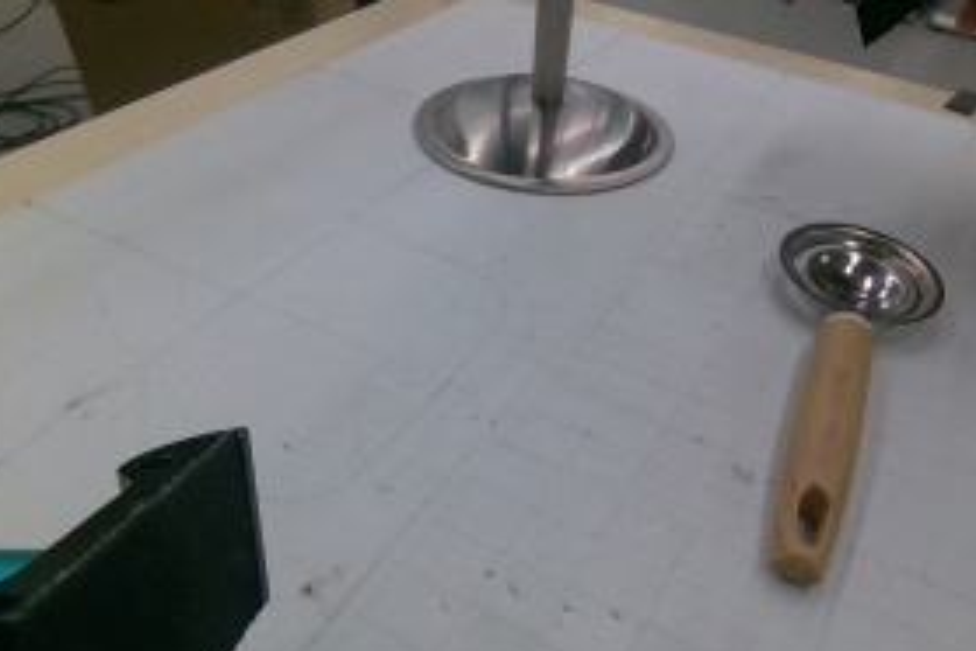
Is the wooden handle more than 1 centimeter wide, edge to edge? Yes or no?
Yes
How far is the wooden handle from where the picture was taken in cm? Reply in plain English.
Maybe 25.7 centimeters.
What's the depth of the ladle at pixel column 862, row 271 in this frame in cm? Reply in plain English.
It's roughly 34.4 centimeters from the lens.
